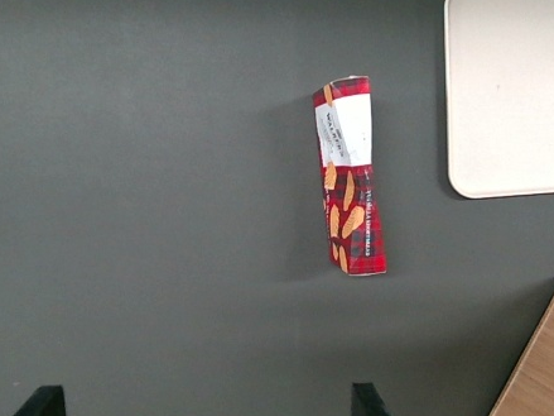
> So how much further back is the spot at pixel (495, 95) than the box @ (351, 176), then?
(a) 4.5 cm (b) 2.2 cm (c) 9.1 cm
(c) 9.1 cm
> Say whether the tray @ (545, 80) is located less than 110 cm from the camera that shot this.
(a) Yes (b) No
(a) Yes
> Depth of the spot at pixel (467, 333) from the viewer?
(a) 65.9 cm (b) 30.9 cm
(a) 65.9 cm
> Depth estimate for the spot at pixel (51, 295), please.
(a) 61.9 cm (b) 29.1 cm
(a) 61.9 cm
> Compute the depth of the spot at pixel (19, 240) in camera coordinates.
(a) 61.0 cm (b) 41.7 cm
(a) 61.0 cm
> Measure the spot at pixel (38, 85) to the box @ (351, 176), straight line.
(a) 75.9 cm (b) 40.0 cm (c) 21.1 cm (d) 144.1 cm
(b) 40.0 cm
